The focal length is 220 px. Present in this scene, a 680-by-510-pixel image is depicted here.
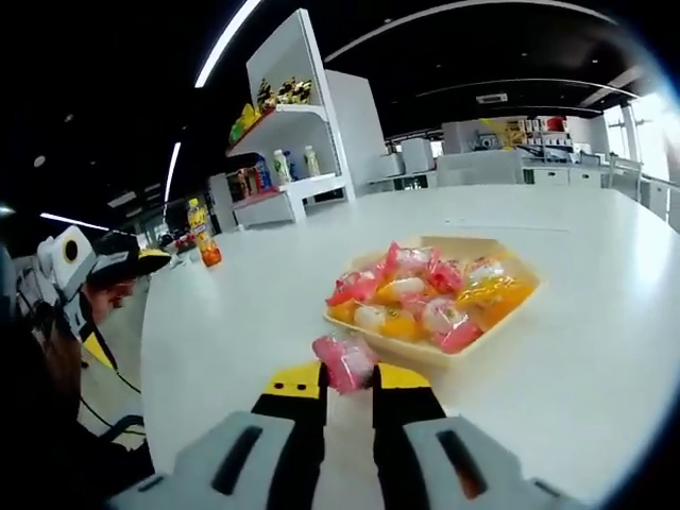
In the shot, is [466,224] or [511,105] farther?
[511,105]

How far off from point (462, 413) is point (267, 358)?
0.177 metres

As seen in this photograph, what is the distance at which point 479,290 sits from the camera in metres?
0.149

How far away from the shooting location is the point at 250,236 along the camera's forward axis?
3.033 ft

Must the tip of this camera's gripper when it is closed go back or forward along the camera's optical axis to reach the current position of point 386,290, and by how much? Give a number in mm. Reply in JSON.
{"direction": "forward", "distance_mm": 70}

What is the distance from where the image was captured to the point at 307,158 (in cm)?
104.6

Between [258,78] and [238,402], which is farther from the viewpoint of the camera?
[258,78]

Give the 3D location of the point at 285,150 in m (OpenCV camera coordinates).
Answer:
(-0.378, -0.617, 1.173)

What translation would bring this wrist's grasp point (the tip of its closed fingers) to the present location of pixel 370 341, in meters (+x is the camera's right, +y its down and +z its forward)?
(0.004, 0.009, 0.031)

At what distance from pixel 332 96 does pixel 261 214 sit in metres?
2.266

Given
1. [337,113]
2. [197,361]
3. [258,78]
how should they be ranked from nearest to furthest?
[197,361]
[258,78]
[337,113]

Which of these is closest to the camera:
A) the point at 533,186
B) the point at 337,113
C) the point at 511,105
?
the point at 533,186

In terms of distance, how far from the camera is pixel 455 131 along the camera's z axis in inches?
211.20

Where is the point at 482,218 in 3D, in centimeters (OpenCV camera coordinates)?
(28.9, -8.1, 42.1)

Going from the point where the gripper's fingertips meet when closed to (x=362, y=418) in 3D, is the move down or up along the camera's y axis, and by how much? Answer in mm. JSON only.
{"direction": "down", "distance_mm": 51}

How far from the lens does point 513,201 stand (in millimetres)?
494

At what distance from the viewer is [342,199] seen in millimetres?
1291

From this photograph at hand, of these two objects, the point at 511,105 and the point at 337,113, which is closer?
the point at 337,113

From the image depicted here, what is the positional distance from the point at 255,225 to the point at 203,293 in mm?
889

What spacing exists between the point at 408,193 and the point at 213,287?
0.862m

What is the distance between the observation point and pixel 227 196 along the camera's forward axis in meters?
6.068

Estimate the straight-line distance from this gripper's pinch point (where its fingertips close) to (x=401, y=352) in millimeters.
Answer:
29

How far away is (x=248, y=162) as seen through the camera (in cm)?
556.9

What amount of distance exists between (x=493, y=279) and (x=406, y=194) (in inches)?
33.27

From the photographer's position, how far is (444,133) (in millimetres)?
5335

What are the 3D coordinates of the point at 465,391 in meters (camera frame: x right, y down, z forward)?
(0.077, 0.090, 0.114)

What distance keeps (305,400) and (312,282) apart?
10.65 inches
